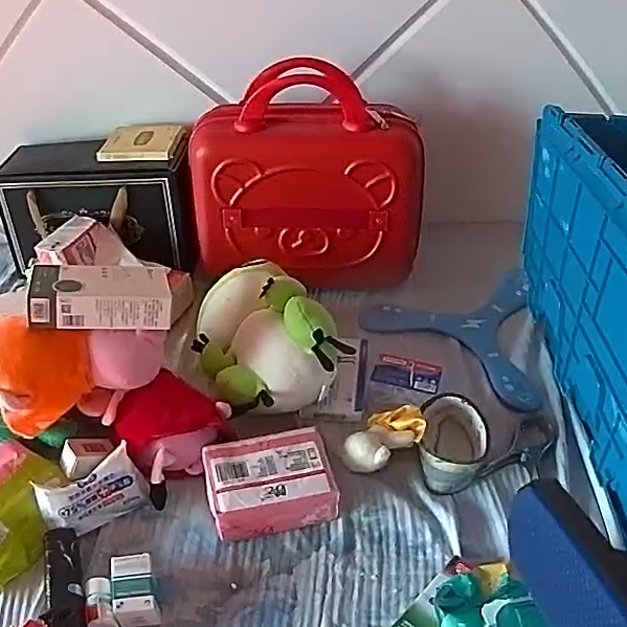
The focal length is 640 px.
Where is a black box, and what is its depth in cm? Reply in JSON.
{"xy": [90, 205], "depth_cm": 86.9}
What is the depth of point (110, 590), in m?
0.530
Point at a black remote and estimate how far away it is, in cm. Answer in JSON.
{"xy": [67, 603], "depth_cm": 51.4}
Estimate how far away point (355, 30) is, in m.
0.842
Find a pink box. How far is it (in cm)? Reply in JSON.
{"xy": [271, 482], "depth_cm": 58.8}
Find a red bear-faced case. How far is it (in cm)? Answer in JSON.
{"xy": [307, 205], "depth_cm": 79.9}
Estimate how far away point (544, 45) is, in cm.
82.8
